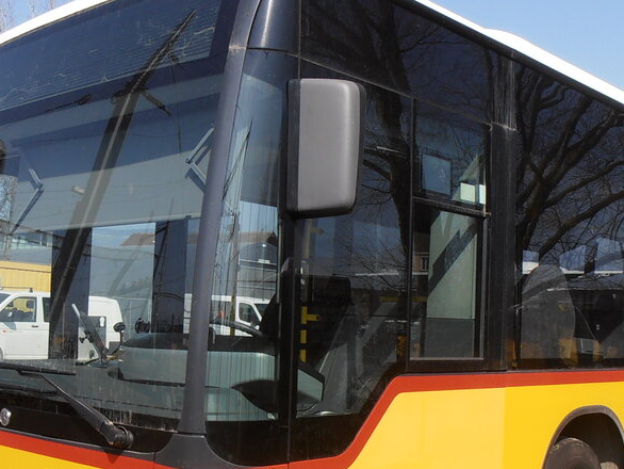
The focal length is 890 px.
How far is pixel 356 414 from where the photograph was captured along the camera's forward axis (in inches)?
138

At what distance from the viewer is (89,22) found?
398 cm

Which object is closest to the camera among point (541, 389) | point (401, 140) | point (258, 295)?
point (258, 295)

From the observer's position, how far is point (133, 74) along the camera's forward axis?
3.68 meters

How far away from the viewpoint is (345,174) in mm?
3097

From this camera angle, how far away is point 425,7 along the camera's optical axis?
13.7 feet

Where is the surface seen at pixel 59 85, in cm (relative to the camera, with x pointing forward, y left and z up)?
(401, 112, 65)

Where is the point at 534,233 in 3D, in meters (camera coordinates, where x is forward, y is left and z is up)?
(4.81, -1.18, 0.00)

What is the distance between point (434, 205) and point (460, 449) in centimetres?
114

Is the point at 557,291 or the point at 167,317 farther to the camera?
the point at 557,291

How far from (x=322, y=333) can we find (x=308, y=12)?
4.05 feet

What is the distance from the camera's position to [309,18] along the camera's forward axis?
3.53m

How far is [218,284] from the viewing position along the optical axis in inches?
124

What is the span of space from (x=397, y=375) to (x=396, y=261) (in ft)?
1.61

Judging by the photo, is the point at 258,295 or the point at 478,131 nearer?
the point at 258,295

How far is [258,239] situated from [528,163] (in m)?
2.12

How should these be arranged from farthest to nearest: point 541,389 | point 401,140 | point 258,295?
point 541,389
point 401,140
point 258,295

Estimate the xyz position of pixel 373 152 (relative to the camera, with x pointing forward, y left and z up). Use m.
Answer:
(3.78, -0.25, 0.33)

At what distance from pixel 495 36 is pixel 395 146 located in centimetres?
122

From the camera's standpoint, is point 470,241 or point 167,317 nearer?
point 167,317

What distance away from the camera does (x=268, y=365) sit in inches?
125

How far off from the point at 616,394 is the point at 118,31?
3614mm

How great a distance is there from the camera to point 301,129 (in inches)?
127
